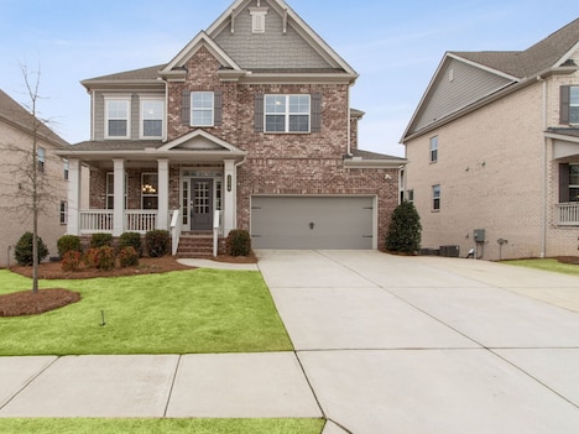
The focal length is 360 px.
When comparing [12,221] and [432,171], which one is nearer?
[12,221]

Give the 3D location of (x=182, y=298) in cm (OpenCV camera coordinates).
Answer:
(-217, 164, 703)

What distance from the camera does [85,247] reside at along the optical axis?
12.9 m

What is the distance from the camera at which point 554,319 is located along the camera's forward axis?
6.52 meters

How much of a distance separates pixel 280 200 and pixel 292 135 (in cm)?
286

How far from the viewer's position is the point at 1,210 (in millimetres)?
15496

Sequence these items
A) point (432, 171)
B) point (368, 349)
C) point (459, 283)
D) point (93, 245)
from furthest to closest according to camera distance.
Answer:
point (432, 171) > point (93, 245) > point (459, 283) > point (368, 349)

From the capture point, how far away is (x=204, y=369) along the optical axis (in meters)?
4.11

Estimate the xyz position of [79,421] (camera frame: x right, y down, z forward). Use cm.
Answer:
(-181, 177, 290)

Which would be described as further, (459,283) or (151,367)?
(459,283)

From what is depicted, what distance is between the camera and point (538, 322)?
6.35 meters

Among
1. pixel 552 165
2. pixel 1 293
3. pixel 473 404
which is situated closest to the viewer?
pixel 473 404

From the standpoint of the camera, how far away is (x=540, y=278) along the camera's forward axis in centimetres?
1041

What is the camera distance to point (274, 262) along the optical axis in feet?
39.0

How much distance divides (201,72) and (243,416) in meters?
14.3

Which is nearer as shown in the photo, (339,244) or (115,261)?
(115,261)

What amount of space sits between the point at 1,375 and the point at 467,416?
487 cm

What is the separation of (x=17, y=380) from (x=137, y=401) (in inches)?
61.3

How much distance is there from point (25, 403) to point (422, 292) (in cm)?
740

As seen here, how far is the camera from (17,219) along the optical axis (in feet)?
54.8

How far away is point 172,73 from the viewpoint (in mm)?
14338

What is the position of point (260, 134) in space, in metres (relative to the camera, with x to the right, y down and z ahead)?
(-1.30, -3.57, 15.54)

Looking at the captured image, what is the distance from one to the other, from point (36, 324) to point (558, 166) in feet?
59.2
